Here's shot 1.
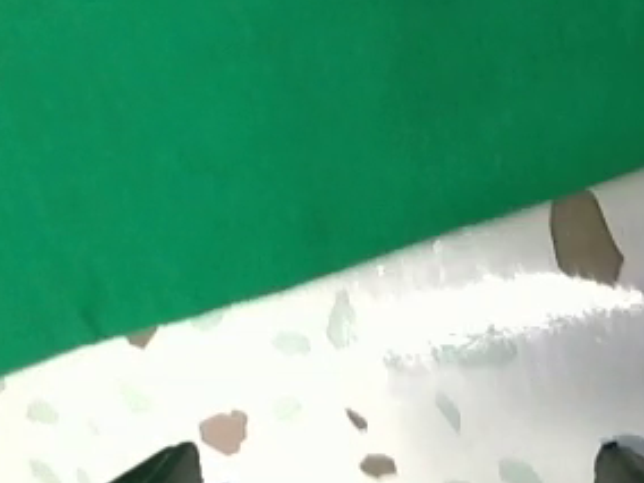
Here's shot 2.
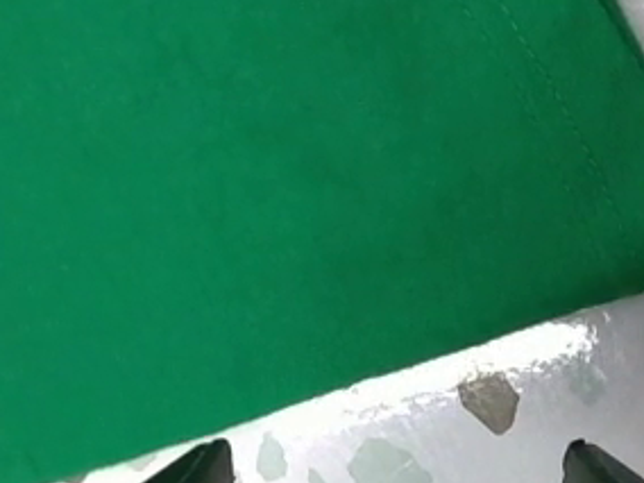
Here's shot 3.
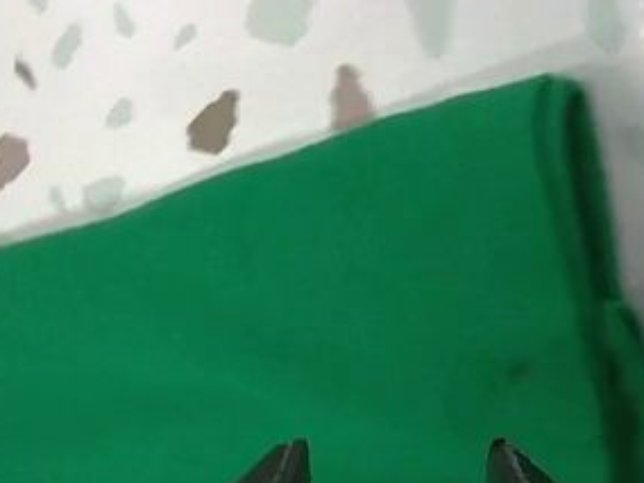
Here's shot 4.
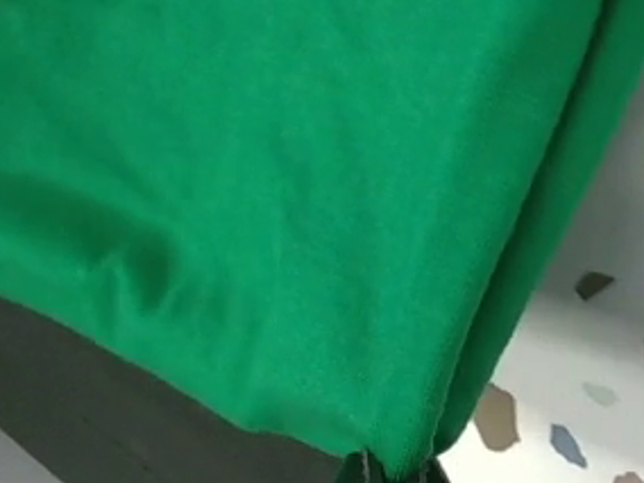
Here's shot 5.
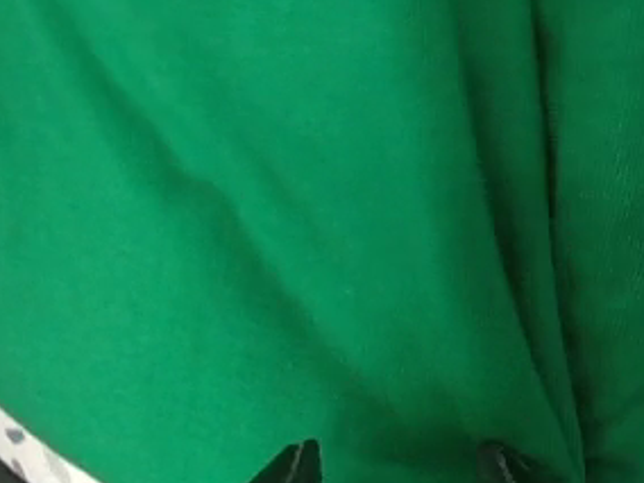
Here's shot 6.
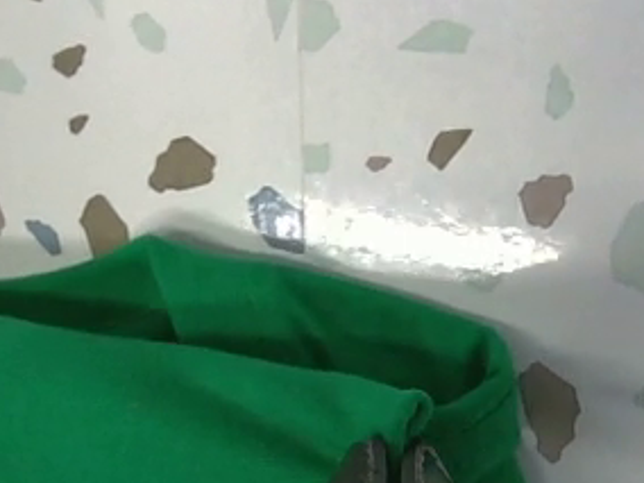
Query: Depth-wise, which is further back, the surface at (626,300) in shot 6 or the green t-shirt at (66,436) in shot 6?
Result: The green t-shirt at (66,436) in shot 6
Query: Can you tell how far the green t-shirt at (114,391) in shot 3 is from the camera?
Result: 10 in
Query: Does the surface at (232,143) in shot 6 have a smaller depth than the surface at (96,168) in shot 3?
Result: Yes
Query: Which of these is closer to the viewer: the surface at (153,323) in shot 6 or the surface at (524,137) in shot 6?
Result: The surface at (524,137) in shot 6
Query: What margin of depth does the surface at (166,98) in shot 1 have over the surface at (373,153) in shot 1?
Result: 1 in
